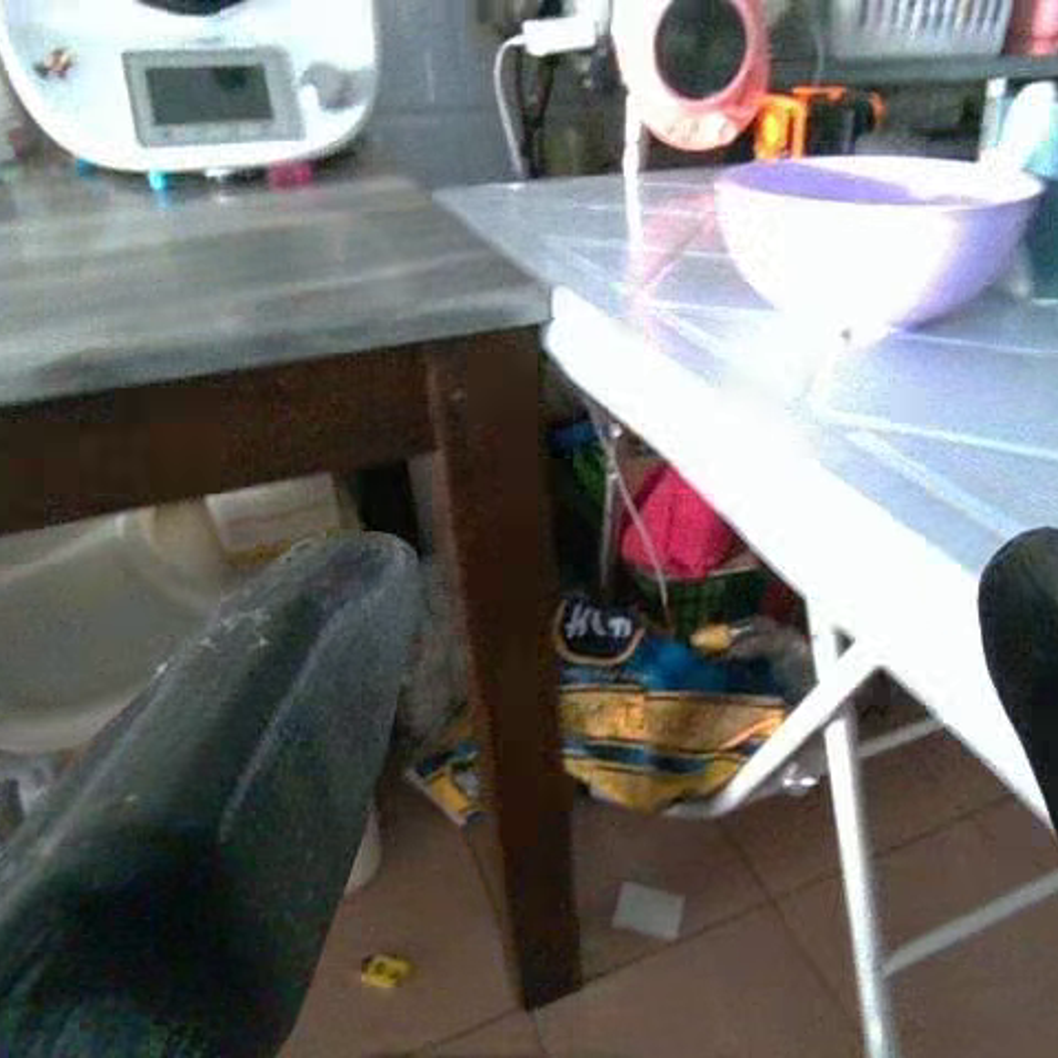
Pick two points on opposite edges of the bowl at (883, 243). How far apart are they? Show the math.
True size ≈ 13.3 cm
Edges: (726, 243), (1019, 243)
Size in pixels = 1019 − 726 = 293 px
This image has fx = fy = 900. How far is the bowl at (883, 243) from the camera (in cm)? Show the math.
Distance from the camera = focal length × true size ÷ size in pixels = 900 × 13.3 ÷ 293 = 40.9 cm
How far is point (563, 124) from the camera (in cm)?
98.0
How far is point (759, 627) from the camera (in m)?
0.94
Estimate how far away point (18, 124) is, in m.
0.85
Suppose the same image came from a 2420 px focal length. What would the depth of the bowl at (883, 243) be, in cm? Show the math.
Distance from the camera = focal length × true size ÷ size in pixels = 2420 × 13.3 ÷ 293 = 109.8 cm
